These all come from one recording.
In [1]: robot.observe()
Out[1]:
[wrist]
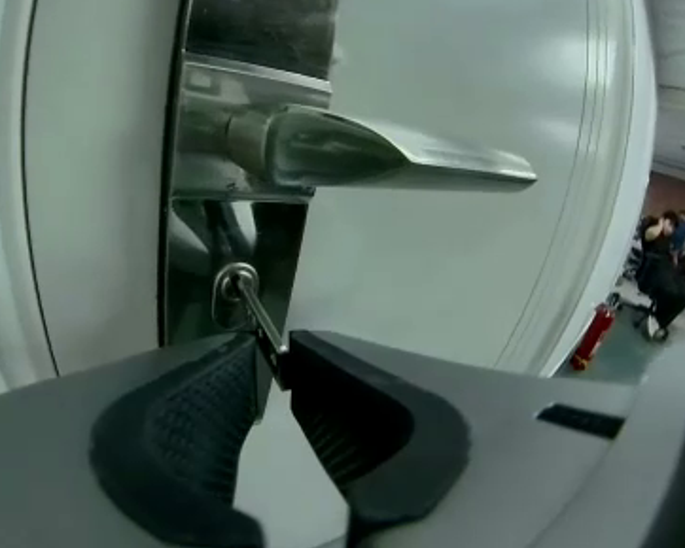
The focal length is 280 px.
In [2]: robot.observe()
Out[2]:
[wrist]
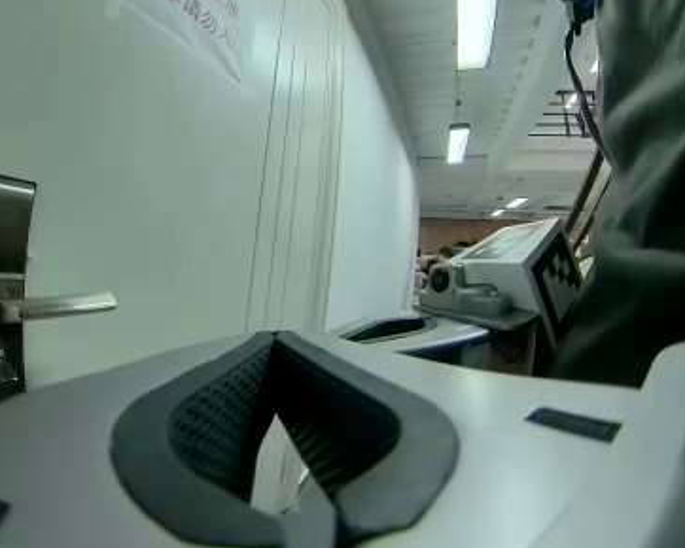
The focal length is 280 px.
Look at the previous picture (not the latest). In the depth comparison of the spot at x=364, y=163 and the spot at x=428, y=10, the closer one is the spot at x=364, y=163.
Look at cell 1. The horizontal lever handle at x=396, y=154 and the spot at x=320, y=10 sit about 8 centimeters from each other.
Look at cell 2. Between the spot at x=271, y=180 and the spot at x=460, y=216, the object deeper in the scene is the spot at x=460, y=216.
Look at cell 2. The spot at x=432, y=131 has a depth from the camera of 329 centimeters.
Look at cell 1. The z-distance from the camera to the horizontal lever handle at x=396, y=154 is 8 centimeters.
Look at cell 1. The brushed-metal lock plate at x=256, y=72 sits 9 centimeters from the camera.
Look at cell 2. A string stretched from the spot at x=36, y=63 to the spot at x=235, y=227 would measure 44 centimeters.
